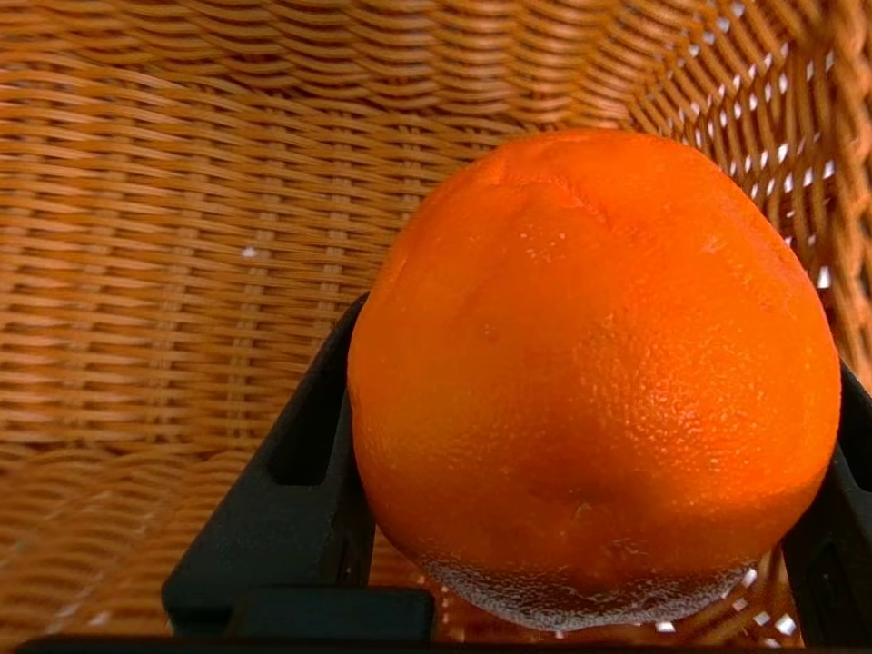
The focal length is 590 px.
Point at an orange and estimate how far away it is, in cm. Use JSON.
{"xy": [596, 369], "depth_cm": 6.5}
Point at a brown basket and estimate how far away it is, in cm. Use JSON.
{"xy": [193, 148], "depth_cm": 18.6}
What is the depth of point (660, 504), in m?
0.066
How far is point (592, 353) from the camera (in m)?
0.065
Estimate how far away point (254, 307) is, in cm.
18.6
